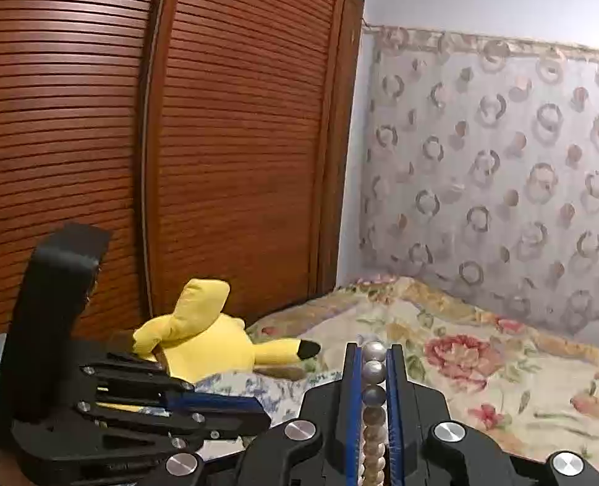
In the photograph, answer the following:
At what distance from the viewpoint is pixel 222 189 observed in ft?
3.648

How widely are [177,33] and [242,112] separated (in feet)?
1.077

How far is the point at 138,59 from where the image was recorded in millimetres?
833

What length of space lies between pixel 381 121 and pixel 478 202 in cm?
79.1

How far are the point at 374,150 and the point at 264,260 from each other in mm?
1344

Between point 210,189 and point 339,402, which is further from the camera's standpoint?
point 210,189

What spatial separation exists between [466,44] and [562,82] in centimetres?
59.9

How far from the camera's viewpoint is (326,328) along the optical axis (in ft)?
3.870

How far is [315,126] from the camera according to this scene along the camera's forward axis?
1364 millimetres

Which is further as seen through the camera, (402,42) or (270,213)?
(402,42)

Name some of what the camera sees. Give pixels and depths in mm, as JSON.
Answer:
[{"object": "slatted wardrobe", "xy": [98, 125], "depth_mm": 809}]

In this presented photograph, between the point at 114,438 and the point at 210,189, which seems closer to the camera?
the point at 114,438

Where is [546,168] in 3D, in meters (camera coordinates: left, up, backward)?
(-1.273, 0.418, -1.673)

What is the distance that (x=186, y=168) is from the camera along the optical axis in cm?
99.6

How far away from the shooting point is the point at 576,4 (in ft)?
4.489

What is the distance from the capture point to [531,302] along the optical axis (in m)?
1.819

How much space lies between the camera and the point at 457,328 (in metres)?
1.273

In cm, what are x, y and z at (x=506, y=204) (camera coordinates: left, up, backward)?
(-111.4, 22.3, -184.9)
